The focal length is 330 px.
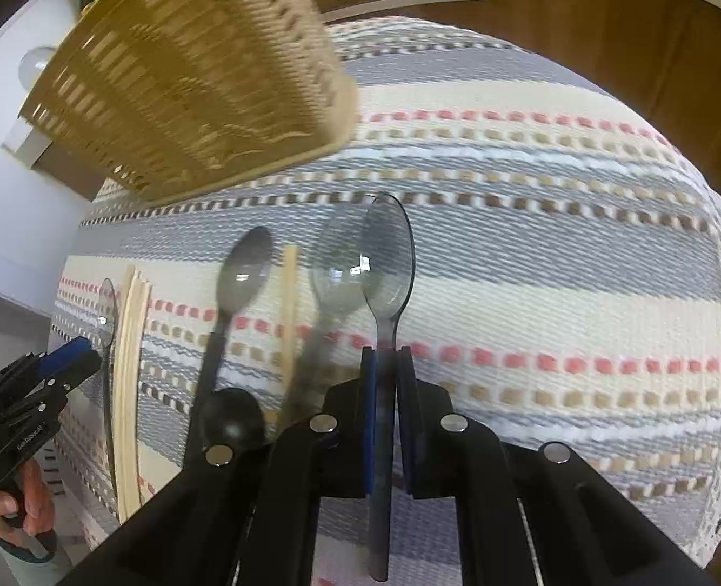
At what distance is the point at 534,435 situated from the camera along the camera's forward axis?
0.358ft

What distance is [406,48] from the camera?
18.4 centimetres

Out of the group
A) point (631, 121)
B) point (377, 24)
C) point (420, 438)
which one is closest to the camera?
point (420, 438)

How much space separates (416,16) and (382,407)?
30.2 centimetres

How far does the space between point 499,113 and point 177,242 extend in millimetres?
216

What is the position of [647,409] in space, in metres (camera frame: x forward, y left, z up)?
(0.093, -0.117, -0.051)

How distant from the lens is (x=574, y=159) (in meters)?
0.129

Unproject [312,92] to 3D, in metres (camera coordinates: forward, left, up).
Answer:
(0.137, 0.025, 0.095)

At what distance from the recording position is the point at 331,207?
0.544ft

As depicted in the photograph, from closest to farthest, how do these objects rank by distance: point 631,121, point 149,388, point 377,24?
point 631,121 → point 149,388 → point 377,24

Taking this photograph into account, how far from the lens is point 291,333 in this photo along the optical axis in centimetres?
15.4

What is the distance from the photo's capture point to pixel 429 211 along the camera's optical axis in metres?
0.148

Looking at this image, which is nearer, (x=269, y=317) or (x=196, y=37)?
(x=196, y=37)

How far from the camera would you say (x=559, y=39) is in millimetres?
205

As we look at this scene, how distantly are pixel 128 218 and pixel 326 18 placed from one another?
25.0 cm

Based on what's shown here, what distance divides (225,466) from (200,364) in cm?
11.9

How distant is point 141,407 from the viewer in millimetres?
178

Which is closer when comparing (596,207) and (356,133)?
(596,207)

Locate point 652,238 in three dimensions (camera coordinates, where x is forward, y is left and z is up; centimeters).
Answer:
(10.8, -13.3, 2.4)

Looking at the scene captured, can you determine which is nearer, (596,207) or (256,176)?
(596,207)

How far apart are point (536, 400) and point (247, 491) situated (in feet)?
0.349

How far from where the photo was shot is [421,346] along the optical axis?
134 mm

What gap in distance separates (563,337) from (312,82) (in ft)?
0.522
